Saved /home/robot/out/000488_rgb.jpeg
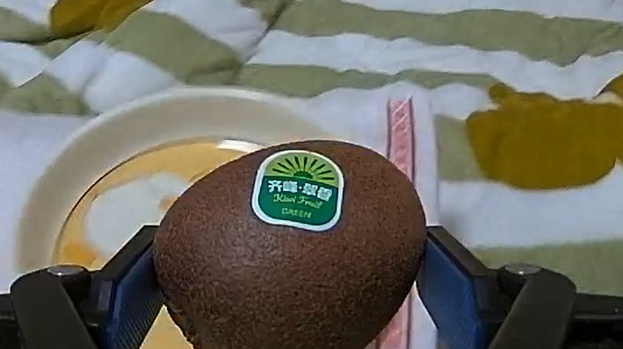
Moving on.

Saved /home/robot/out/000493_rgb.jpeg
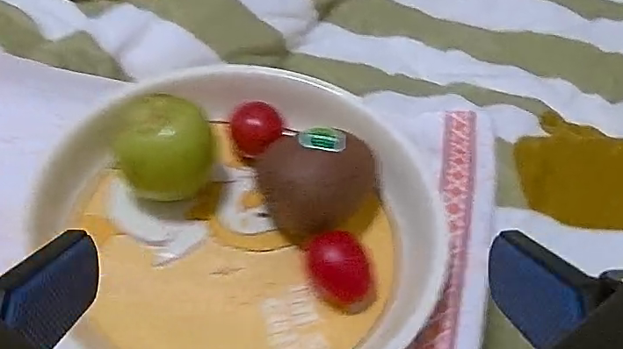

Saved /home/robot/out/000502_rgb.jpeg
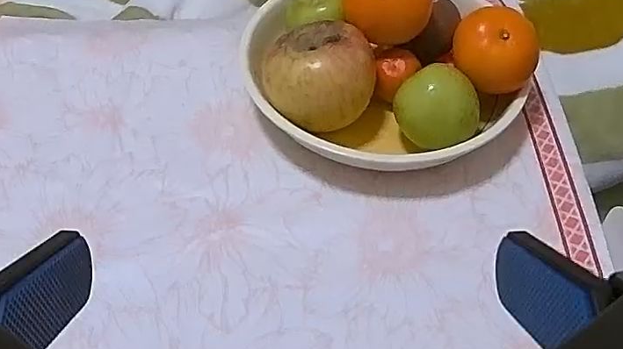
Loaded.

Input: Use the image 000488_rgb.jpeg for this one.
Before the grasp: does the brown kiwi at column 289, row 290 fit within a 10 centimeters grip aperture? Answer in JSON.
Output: {"estimate": true}
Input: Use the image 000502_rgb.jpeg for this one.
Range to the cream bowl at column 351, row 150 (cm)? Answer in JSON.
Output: {"estimate_cm": 38.2}
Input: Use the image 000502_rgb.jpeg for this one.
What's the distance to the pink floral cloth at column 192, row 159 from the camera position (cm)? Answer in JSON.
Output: {"estimate_cm": 42.5}
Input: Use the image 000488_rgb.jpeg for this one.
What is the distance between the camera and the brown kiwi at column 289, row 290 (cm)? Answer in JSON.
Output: {"estimate_cm": 11.3}
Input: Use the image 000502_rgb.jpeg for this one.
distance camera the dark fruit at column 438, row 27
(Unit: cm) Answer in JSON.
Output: {"estimate_cm": 45.6}
